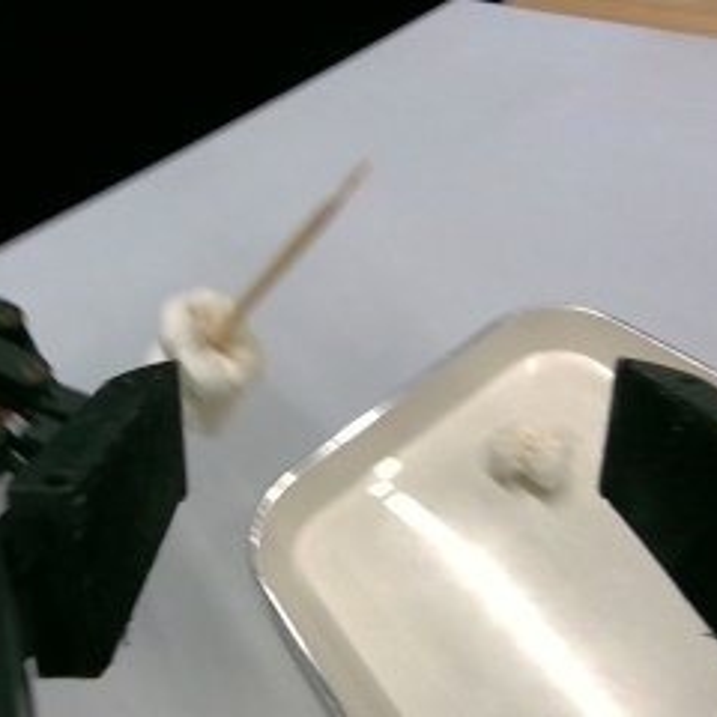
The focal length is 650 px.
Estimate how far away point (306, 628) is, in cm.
19.5
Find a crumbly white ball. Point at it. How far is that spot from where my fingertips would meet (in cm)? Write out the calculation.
Where the fingertips would meet: at (387, 395), depth ≈ 11.2 cm
Crumbly white ball: at (530, 449), depth ≈ 20.5 cm
Ahead = object depth - fingertip depth = 20.5 - 11.2 = 9.3 cm
Right of the fingertips ≈ 5.3 cm
Down from the fingertips ≈ 2.3 cm
Distance = √(ahead² + right² + down²) = √(9.3² + 5.3² + 2.3²) = 10.9 cm
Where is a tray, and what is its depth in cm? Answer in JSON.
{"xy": [470, 593], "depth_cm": 19.2}
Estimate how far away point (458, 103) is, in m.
0.423
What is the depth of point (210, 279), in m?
0.358
